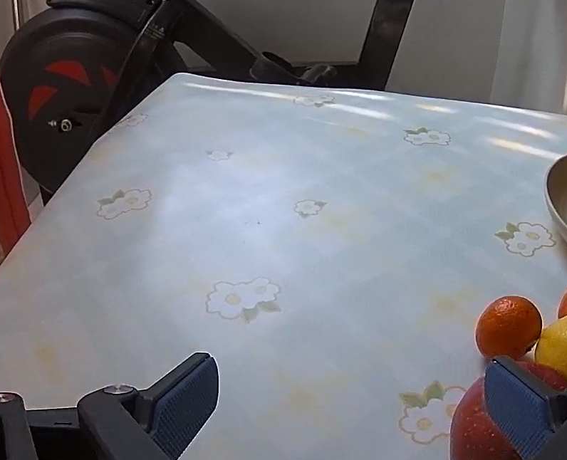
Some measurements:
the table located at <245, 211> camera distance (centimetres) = 40
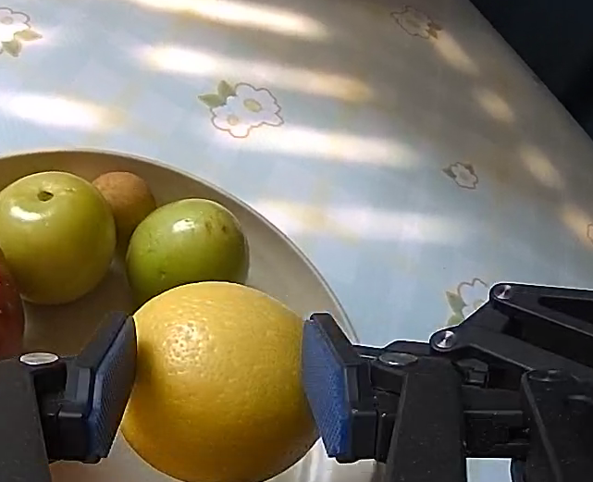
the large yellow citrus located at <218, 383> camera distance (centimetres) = 15
